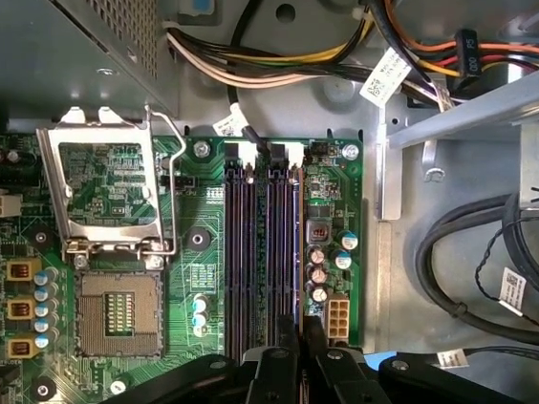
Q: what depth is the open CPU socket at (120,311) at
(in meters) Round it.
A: Maybe 0.18 meters.
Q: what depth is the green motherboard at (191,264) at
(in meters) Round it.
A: Maybe 0.18 meters.
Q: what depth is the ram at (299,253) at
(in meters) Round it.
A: Maybe 0.17 meters.
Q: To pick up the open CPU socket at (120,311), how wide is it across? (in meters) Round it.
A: 0.04 meters or so.
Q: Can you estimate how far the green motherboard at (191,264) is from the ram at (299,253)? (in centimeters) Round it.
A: It's about 5 centimeters.
